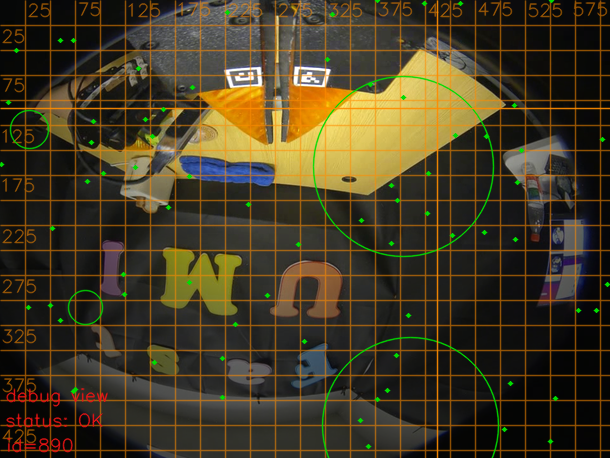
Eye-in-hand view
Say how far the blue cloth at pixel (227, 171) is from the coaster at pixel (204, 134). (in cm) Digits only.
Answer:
19.9
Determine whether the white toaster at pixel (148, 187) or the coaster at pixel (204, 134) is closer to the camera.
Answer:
coaster
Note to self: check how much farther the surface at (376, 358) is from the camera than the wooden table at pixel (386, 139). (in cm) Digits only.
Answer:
46.1
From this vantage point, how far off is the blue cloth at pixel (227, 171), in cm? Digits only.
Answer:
60.2
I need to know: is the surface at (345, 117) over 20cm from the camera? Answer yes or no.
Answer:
Yes.
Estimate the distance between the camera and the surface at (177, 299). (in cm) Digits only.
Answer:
69.3
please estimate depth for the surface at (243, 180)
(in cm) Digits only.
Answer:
67.1
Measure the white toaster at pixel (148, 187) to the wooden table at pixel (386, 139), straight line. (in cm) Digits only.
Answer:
72.3
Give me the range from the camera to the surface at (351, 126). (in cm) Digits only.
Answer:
37.7
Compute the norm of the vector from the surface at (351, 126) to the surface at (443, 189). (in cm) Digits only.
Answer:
56.6
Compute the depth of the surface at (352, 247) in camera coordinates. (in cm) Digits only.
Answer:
86.0
